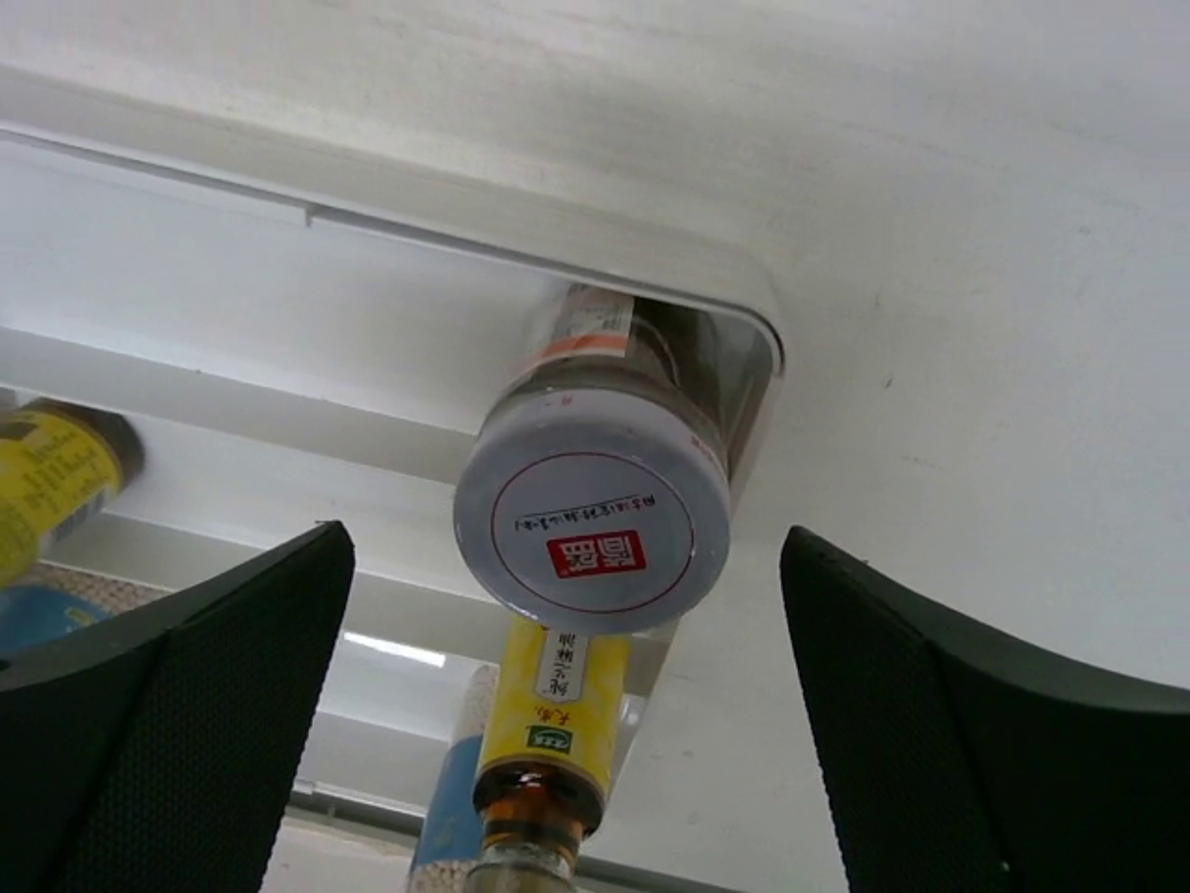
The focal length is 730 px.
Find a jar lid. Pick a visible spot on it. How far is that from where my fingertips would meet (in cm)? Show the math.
Where the fingertips would meet: pixel (564, 538), depth ≈ 14.9 cm
Jar lid: pixel (592, 503), depth ≈ 15.3 cm
Ahead = object depth - fingertip depth = 15.3 - 14.9 = 0.4 cm
Right of the fingertips ≈ 0.6 cm
Down from the fingertips ≈ -0.7 cm
Total distance = sqrt(ahead^2 + right^2 + down^2) = sqrt(0.4^2 + 0.6^2 + (-0.7)^2) = 1.0 cm
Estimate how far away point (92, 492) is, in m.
0.255
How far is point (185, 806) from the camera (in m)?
0.090
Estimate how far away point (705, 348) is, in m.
0.207
